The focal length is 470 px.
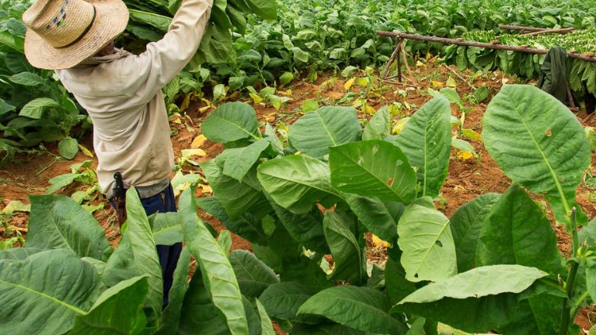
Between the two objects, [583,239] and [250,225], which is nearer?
[583,239]

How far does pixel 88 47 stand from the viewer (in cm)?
243

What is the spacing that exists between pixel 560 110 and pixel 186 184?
12.5ft

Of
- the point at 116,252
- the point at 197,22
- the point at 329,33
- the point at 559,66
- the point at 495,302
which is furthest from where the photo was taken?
the point at 329,33

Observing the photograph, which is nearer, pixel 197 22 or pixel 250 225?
pixel 250 225

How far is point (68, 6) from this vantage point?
2.32 metres

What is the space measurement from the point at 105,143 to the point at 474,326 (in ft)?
8.52

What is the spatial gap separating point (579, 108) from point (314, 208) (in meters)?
6.56

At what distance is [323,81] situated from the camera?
7828 mm

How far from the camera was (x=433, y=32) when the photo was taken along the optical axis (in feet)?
32.1

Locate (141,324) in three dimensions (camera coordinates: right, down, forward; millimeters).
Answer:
(-245, 250, 804)

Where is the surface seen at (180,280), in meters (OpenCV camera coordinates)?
(-0.20, 0.20, 0.88)

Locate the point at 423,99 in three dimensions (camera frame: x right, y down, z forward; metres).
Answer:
(1.83, -1.00, 6.63)

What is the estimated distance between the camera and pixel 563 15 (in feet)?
35.4

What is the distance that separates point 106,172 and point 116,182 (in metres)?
0.10

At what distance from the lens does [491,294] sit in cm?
73

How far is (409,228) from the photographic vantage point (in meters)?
0.86

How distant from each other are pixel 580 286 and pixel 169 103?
6098 mm

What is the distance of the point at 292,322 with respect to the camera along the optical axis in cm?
117

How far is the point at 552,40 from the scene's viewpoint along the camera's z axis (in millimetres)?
7141

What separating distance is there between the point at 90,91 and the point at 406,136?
6.89 ft

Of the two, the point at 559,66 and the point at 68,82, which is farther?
the point at 559,66

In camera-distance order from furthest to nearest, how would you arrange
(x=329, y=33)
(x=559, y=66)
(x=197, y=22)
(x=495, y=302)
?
(x=329, y=33), (x=559, y=66), (x=197, y=22), (x=495, y=302)
